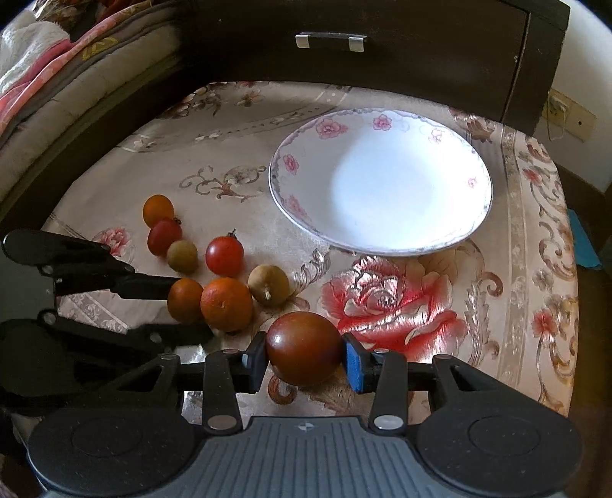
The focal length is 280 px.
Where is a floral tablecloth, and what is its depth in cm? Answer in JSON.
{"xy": [402, 303], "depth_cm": 18.3}
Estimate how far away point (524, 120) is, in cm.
23.4
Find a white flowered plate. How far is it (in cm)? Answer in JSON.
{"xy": [291, 165], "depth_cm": 23.8}
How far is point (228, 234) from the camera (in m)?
0.23
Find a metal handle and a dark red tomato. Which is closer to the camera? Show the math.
Metal handle: pixel (331, 40), depth ≈ 26.3 cm
Dark red tomato: pixel (304, 347), depth ≈ 12.1 cm
Comparison: 12.1 < 26.3
Answer: dark red tomato
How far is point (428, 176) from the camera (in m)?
0.23
